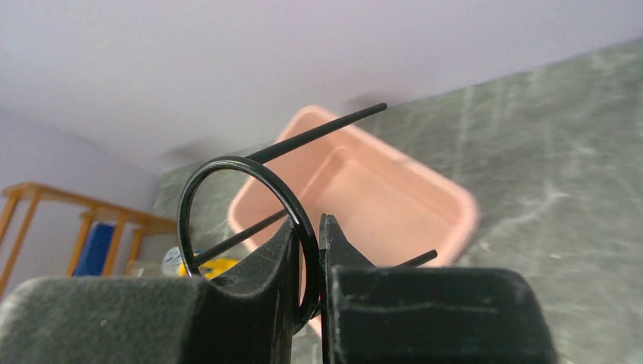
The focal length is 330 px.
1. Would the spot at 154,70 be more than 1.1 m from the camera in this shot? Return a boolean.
false
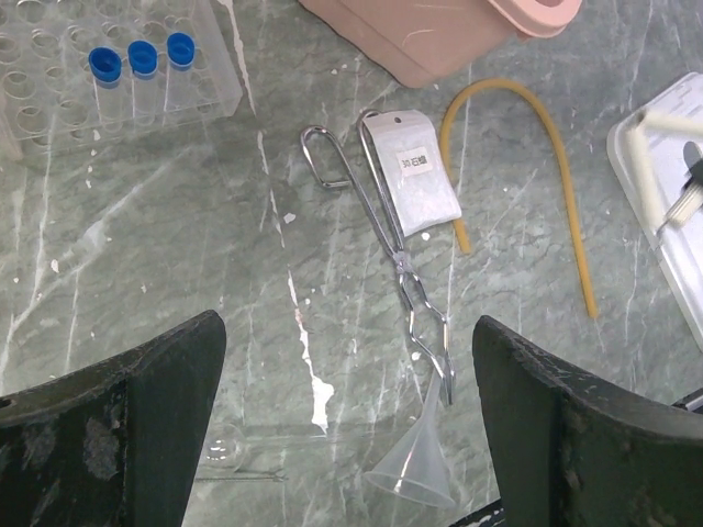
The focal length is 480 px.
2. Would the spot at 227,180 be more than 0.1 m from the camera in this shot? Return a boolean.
true
